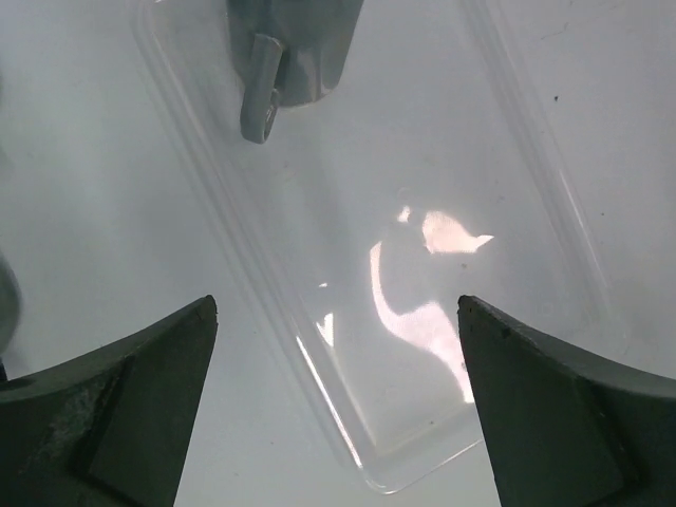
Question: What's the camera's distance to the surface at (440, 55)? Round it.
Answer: 0.31 m

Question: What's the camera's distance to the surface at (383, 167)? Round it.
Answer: 0.31 m

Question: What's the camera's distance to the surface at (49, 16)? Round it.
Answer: 0.26 m

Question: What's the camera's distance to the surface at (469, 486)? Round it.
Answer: 0.33 m

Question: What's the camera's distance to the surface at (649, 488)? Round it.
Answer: 0.06 m

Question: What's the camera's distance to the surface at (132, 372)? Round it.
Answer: 0.09 m

